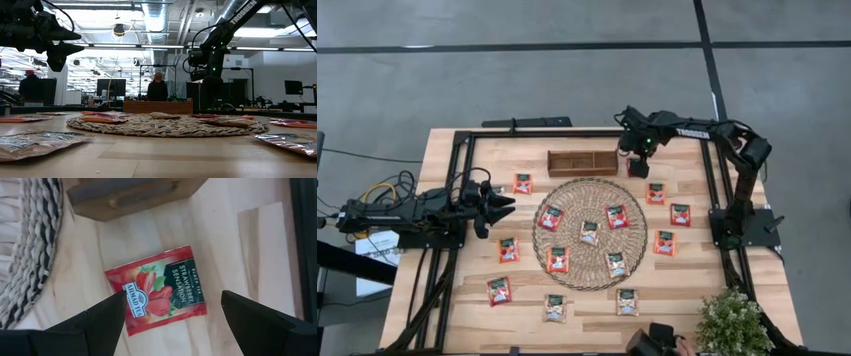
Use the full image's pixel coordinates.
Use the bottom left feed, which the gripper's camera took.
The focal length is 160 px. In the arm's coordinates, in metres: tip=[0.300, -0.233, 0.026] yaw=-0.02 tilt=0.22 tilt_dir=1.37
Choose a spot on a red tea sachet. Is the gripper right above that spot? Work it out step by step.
Red tea sachet: pixel (159, 290)
Going straight down, the gripper lands at: (170, 284)
Gap right in the picture ≈ -0.009 m
Gap up in the picture ≈ -0.005 m
Picture right, in the arm's axes = (cos(yaw), sin(yaw)) = (cos(-0.02), sin(-0.02)) = (1.000, -0.020)
Picture up, in the arm's axes = (-sin(yaw), cos(yaw)) = (0.020, 1.000)
Move = gap right × picture right + gap up × picture up = -0.009 × (1.000, -0.020) + (-0.005) × (0.020, 1.000) = (-0.009, -0.005) m
Target = tip + move = (0.300, -0.233) + (-0.009, -0.005) = (0.291, -0.238) m
Length of the move = √((-0.009)² + (-0.005)²) = 0.010 m
Lined up (within 0.02 m)? 0.010 < 0.02, so yes
